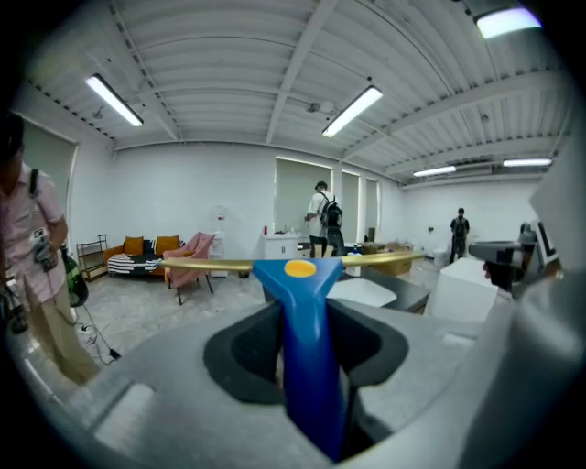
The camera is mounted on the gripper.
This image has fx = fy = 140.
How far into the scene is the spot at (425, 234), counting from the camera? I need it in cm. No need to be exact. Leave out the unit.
372

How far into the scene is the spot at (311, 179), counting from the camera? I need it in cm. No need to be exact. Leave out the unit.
328

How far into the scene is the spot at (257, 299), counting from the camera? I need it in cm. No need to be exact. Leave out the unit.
174

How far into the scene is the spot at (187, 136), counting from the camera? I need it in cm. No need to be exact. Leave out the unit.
197

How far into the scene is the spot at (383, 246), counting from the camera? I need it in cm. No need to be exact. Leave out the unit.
318

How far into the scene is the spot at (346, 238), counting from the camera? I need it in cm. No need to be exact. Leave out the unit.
379

